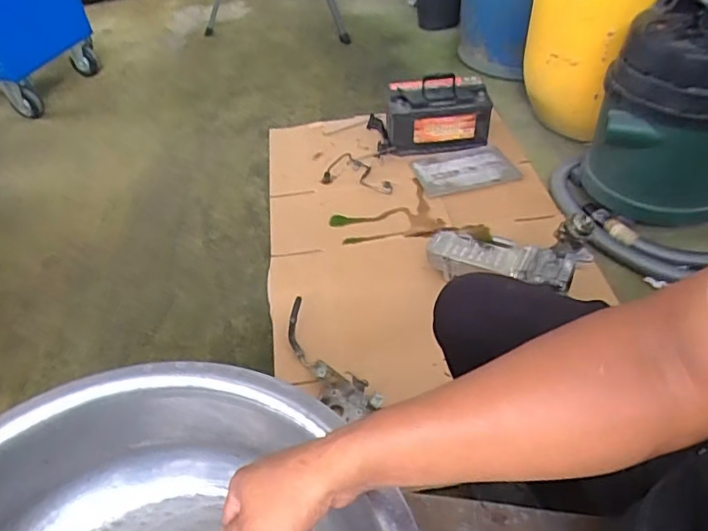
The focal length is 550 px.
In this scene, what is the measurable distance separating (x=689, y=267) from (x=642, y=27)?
1.847 feet

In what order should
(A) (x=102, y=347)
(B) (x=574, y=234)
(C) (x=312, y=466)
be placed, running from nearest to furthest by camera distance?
(C) (x=312, y=466), (B) (x=574, y=234), (A) (x=102, y=347)

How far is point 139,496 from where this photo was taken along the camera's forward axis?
24.34 inches

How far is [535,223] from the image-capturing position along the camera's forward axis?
1.469 m

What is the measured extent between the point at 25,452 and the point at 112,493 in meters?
0.109

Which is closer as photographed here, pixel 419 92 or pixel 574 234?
pixel 574 234

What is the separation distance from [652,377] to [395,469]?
7.12 inches

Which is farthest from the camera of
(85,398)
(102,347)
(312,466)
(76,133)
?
(76,133)

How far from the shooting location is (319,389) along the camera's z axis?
44.08 inches

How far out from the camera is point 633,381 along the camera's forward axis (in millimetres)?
348

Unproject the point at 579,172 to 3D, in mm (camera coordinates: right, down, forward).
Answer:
(622, -258, 1507)

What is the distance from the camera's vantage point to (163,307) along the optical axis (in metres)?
1.339

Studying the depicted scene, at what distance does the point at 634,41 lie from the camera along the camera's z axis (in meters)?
1.214

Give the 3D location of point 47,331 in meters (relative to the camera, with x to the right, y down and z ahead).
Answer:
(-0.721, 0.154, 1.296)

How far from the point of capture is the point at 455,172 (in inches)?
64.40

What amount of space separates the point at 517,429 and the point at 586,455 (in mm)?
46

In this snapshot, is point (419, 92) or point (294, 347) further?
point (419, 92)

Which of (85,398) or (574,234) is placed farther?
(574,234)

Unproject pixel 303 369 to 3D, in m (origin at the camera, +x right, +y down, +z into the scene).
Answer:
(-0.105, 0.218, 1.155)

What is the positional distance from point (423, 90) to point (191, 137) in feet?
2.625

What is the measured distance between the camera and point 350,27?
8.431 ft

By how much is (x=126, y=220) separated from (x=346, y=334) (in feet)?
2.619

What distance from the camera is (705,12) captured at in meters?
1.144
